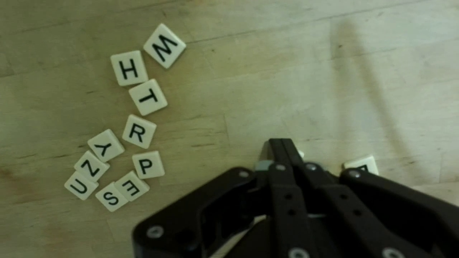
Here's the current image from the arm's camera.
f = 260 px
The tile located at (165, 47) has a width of 1.9 centimeters.
